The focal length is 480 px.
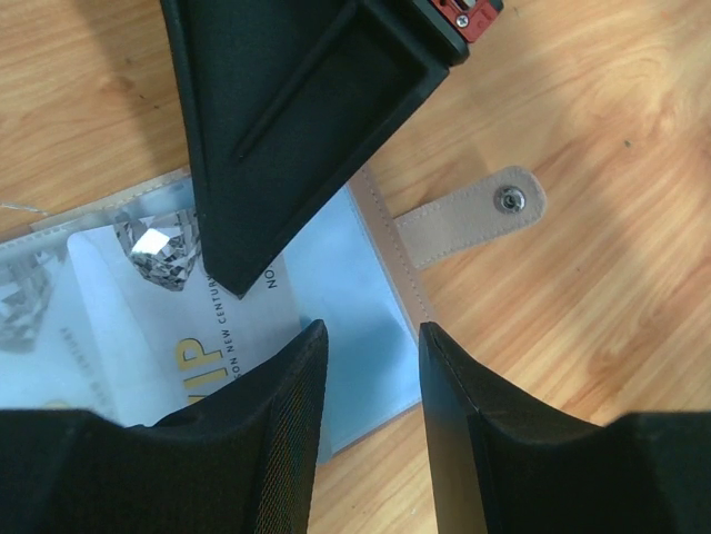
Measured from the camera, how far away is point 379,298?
169 mm

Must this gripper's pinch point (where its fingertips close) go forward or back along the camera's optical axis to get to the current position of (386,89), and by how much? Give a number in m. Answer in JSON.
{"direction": "back", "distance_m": 0.038}

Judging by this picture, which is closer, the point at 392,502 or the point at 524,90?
the point at 392,502

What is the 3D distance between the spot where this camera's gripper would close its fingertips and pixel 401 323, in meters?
0.027

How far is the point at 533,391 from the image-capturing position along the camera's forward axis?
19.9 cm

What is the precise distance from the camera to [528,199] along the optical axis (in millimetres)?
194

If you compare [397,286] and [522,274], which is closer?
[397,286]

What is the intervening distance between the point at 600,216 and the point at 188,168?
17.7 cm

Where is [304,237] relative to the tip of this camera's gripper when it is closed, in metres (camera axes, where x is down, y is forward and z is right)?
(-0.030, 0.010, -0.021)

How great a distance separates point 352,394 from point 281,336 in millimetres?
34

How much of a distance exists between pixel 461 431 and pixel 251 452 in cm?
3.3

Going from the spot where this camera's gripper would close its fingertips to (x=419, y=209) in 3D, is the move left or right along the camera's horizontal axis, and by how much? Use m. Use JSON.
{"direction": "right", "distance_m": 0.019}

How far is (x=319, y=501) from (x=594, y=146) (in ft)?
0.621

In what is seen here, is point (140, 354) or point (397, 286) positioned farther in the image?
point (397, 286)

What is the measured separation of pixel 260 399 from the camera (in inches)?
3.39

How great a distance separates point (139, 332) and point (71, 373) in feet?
0.066

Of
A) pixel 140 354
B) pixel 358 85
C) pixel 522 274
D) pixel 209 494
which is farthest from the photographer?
pixel 522 274

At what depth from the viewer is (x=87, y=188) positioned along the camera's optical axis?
14.2 cm

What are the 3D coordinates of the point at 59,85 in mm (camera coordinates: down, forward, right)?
(-52, 140, -85)

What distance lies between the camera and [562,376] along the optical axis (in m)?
0.205

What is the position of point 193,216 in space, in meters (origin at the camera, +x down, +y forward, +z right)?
(-0.015, 0.147, -0.049)

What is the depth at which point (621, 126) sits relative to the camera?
0.222 m

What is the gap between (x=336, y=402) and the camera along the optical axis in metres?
0.164

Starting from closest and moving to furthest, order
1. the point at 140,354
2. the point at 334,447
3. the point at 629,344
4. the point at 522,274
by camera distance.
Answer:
the point at 140,354
the point at 334,447
the point at 522,274
the point at 629,344

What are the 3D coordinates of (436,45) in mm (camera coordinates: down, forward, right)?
(-46, 99, 17)

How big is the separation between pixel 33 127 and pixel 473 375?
0.136 m

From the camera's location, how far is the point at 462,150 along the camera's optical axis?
18.9cm
